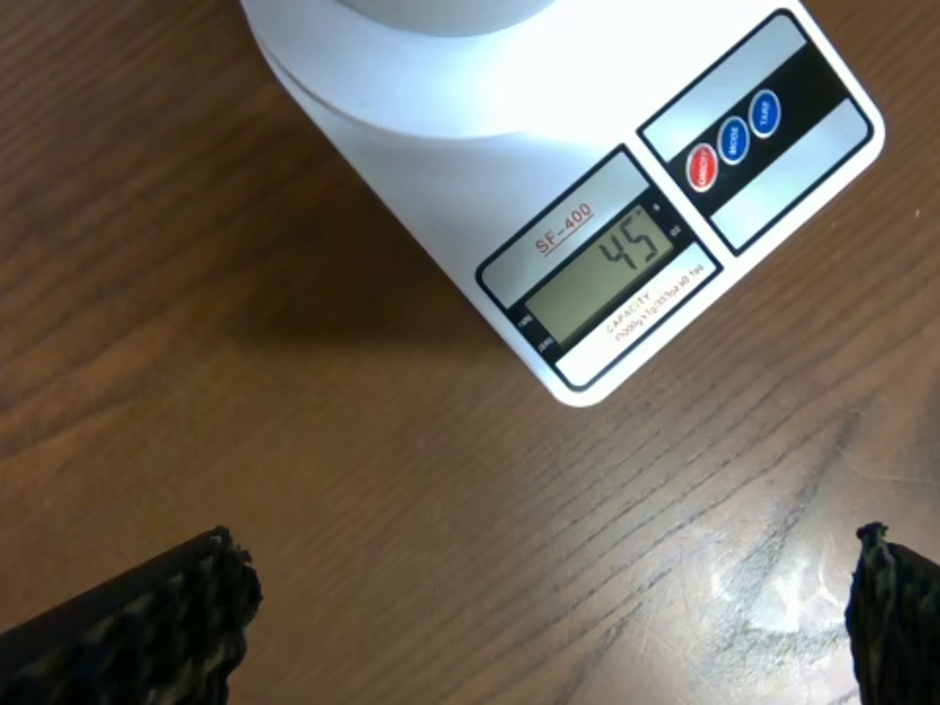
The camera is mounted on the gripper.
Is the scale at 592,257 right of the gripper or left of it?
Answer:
right
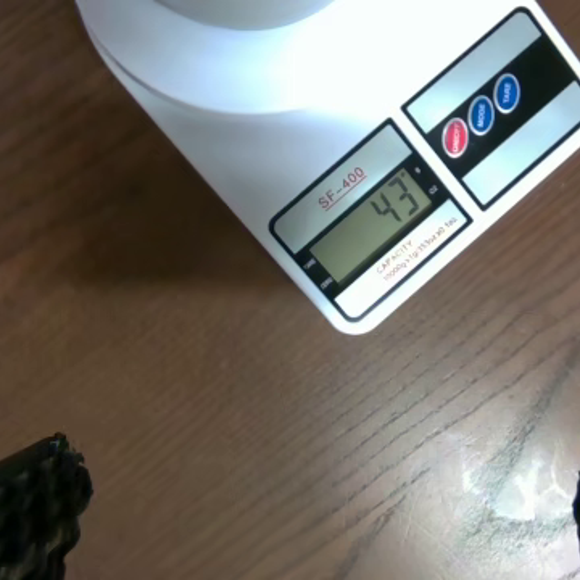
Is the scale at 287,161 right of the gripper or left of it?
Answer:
left
